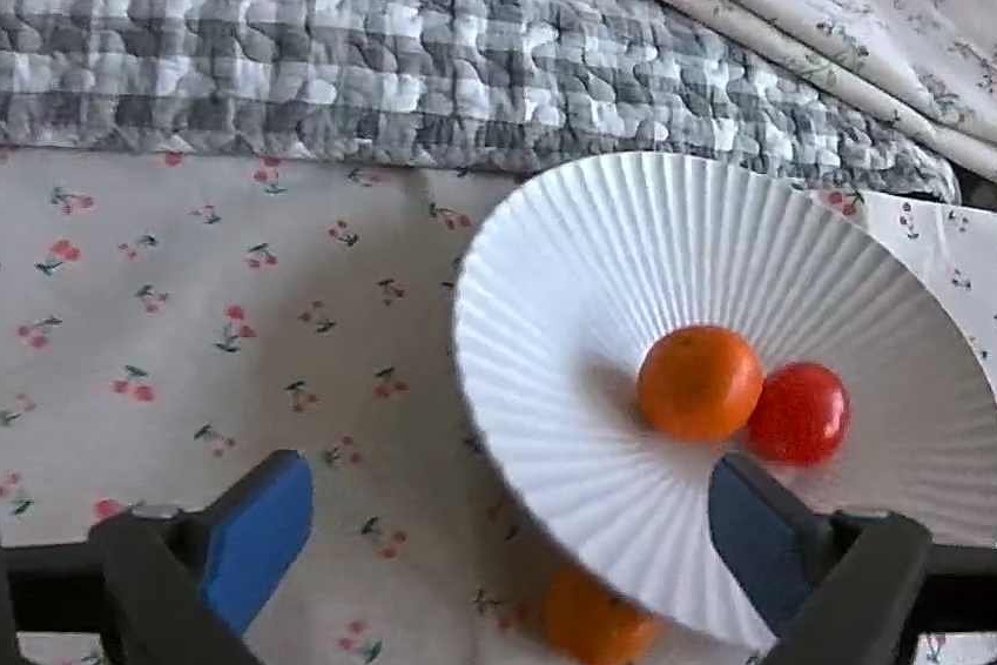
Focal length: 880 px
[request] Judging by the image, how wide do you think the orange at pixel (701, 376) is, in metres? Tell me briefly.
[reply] About 0.043 m, judging by the image.
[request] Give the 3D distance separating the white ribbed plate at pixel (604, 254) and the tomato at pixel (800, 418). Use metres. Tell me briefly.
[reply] Roughly 0.096 m in a straight line.
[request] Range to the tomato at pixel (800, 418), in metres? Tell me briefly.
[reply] Close to 0.292 m.
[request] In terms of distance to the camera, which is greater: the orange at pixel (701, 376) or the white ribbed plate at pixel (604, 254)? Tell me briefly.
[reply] It's the white ribbed plate.
